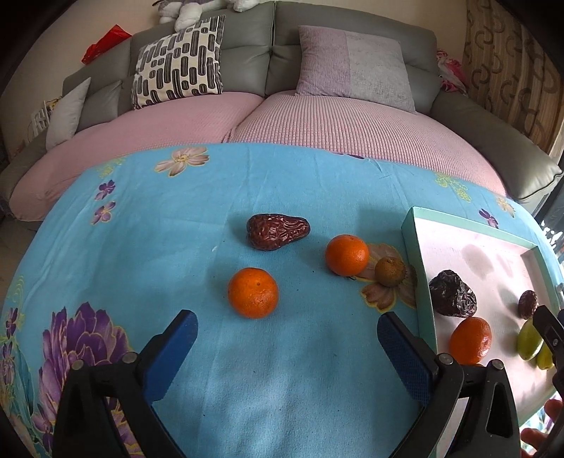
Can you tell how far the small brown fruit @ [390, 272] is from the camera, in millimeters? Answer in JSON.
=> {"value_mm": 158}
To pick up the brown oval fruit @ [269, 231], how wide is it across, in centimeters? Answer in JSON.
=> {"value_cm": 2.9}
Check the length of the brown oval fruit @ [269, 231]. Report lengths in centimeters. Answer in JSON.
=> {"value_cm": 5.5}
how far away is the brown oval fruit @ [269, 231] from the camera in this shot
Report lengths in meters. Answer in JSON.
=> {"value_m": 0.173}
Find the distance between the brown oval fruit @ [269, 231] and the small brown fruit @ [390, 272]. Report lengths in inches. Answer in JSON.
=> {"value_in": 4.1}
